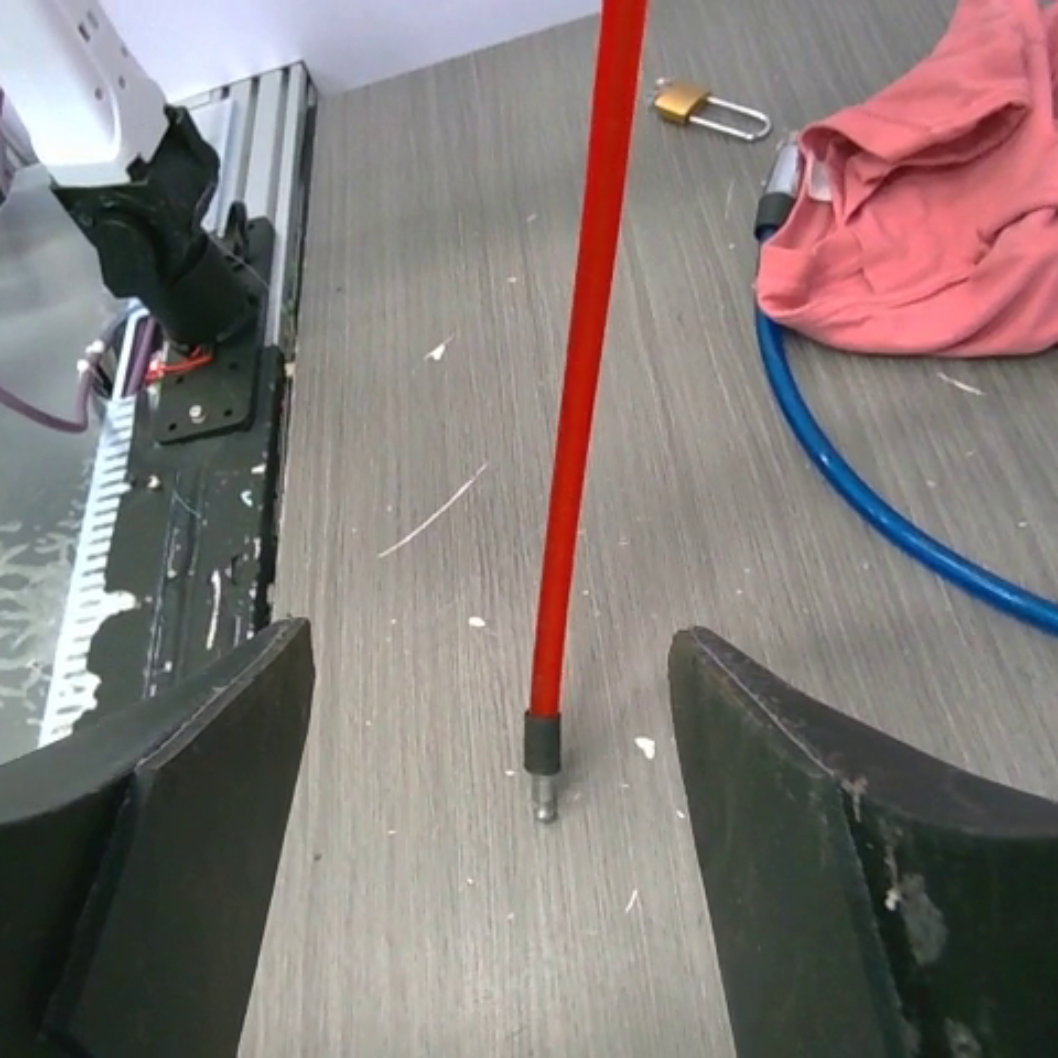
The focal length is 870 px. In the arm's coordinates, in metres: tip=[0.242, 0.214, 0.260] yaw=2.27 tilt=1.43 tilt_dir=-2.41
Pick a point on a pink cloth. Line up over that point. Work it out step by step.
Pink cloth: at (1026, 192)
Going straight down, the gripper lands at: (633, 894)
Offset right in the image ≈ 0.217 m
Offset up in the image ≈ 0.293 m
Image right, in the arm's axes = (cos(yaw), sin(yaw)) = (cos(2.27), sin(2.27)) = (-0.644, 0.765)
Image up, in the arm's axes = (-sin(yaw), cos(yaw)) = (-0.765, -0.644)
Move = offset right · image right + offset up · image up = 0.217 · (-0.644, 0.765) + 0.293 · (-0.765, -0.644) = (-0.364, -0.023) m
Goal = tip + move = (0.242, 0.214) + (-0.364, -0.023) = (-0.122, 0.191) m
Length of the move = √((-0.364)² + (-0.023)²) = 0.365 m
Lined up to begin with (within 0.02 m)? 0.365 ≥ 0.02, so no
